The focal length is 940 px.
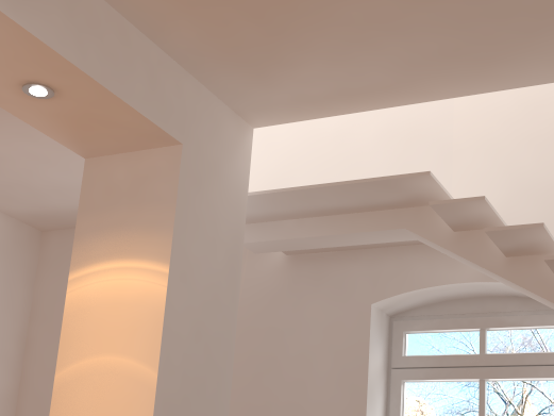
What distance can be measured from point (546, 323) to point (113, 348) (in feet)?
9.35

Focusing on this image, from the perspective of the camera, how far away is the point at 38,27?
3.98 metres

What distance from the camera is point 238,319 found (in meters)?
6.64

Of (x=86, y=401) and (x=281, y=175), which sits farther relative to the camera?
(x=281, y=175)

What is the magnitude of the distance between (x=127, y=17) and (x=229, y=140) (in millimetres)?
1040

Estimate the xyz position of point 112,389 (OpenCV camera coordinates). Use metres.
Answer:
(-0.81, 0.89, 4.56)

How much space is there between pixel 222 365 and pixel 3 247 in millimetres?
3042

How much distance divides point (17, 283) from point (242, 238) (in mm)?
2855

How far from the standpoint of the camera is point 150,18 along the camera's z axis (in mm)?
4527

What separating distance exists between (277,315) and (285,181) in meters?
1.00

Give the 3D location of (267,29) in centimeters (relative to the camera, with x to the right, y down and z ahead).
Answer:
(-4, -84, 454)

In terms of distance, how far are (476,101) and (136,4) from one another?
9.14 feet

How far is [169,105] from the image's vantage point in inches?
189

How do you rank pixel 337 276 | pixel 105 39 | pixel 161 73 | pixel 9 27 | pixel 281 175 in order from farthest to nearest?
pixel 281 175, pixel 337 276, pixel 161 73, pixel 105 39, pixel 9 27

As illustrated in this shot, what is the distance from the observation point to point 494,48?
4545 millimetres

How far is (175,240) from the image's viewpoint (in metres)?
4.73

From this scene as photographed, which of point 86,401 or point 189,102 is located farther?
point 189,102

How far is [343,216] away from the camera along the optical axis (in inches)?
226

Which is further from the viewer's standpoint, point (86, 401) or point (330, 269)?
point (330, 269)

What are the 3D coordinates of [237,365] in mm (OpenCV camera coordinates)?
(-274, 1096, 6512)

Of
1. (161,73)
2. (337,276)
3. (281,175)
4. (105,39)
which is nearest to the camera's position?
(105,39)

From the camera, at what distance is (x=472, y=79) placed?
4.84m

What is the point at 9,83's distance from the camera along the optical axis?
4374mm
